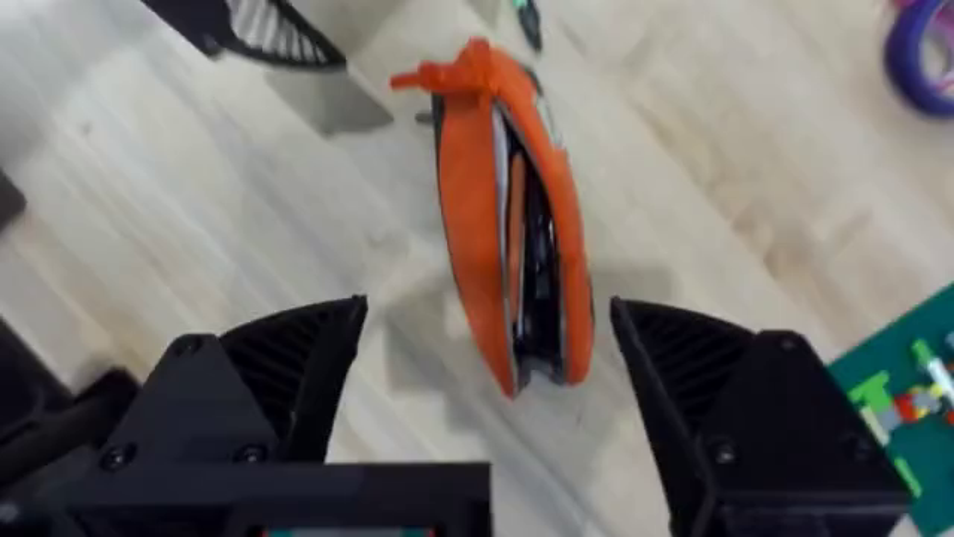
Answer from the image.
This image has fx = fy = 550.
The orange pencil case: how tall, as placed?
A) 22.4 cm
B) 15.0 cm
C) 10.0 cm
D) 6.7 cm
C)
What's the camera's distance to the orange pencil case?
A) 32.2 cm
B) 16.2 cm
A)
